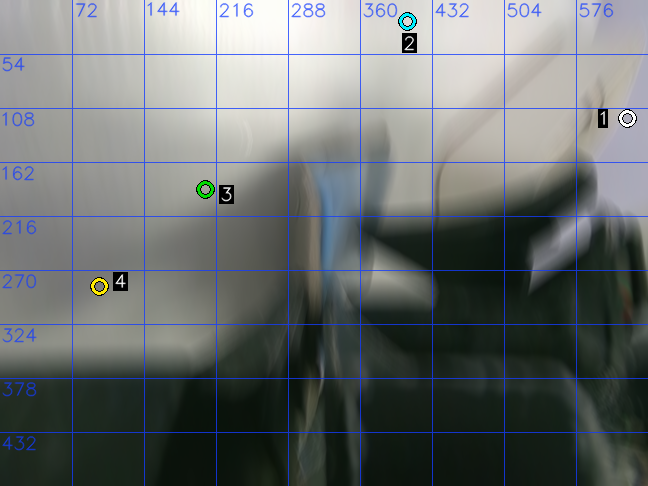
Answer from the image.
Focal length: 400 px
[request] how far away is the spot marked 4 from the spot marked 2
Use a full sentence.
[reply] The Euclidean distance from the spot marked 2 to the spot marked 4 measures 22.1 cm.
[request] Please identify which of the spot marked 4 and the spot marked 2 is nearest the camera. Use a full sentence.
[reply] Of the spot marked 4 and the spot marked 2, the camera is closer to the spot marked 4.
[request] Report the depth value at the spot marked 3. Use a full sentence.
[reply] The spot marked 3 lies at roughly 17.2 cm from the camera.
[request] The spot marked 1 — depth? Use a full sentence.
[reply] The distance from the camera to the spot marked 1 is 61.6 cm.
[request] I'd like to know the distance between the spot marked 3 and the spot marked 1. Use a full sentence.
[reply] A straight line from the spot marked 3 to the spot marked 1 would be 71.3 cm long.
